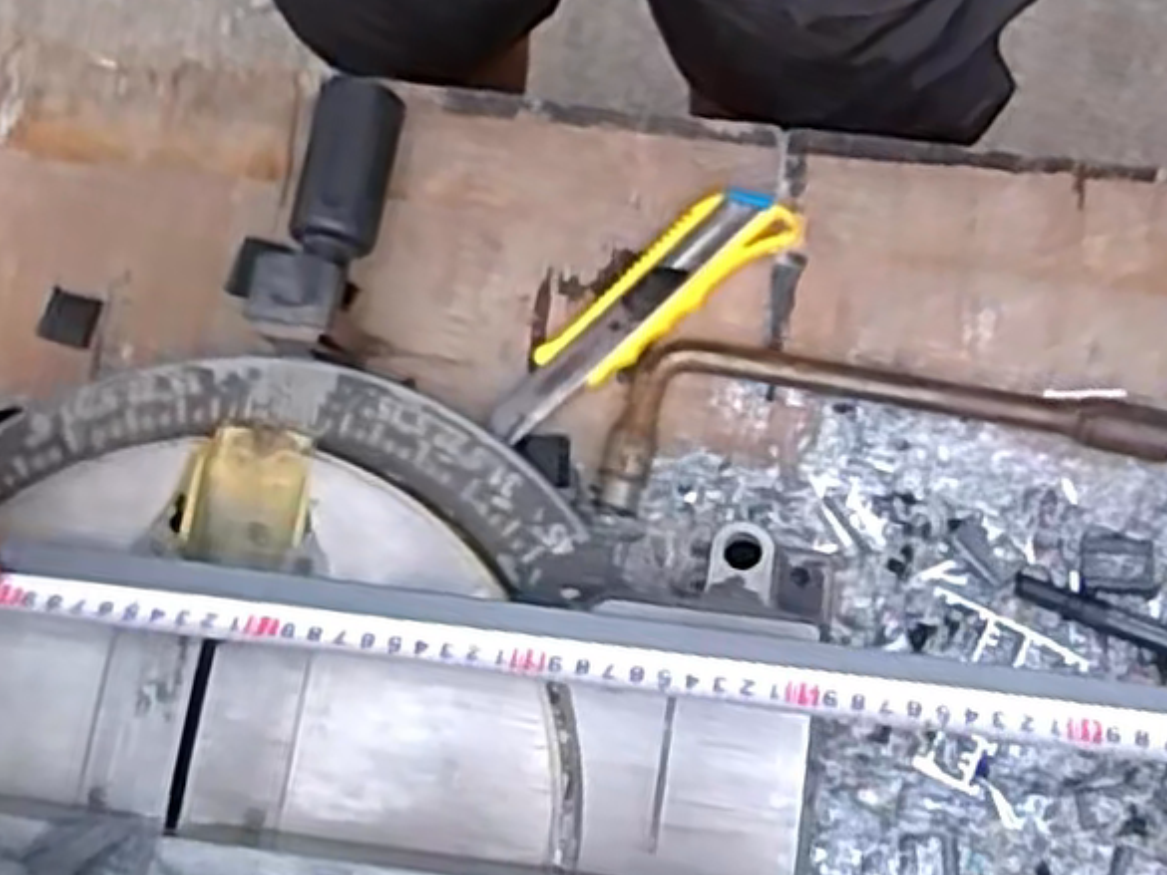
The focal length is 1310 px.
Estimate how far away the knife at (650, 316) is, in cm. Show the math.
Opposite edges: (488, 426), (794, 208)
True size parallel to the image plane ≈ 17.5 cm
Size in pixels = √((794 - 488)² + (426 - 208)²) = 376 px
Depth = focal length · true size / size in pixels = 1310 · 17.5 / 376 = 61.0 cm
